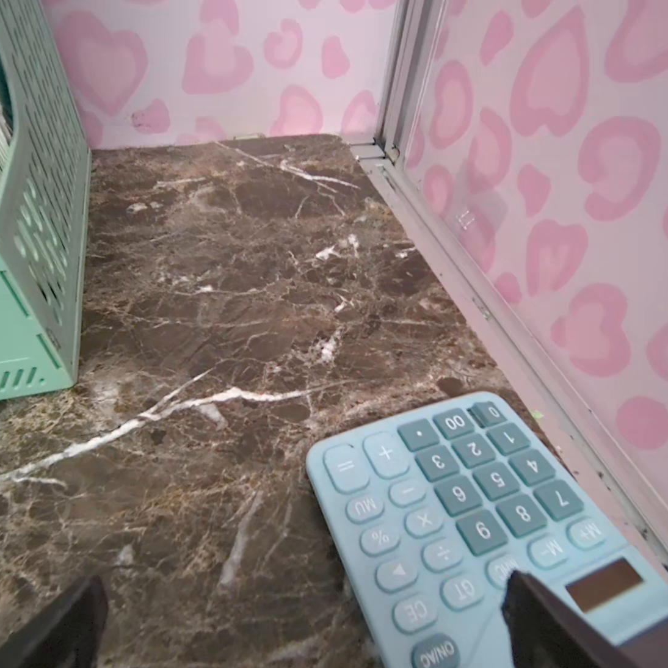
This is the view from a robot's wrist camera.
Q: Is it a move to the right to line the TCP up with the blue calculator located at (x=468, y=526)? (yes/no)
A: yes
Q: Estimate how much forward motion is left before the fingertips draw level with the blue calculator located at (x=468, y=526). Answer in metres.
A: 0.069 meters
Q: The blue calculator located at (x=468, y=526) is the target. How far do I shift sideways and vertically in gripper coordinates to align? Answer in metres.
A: right 0.072 meters; down 0.050 meters
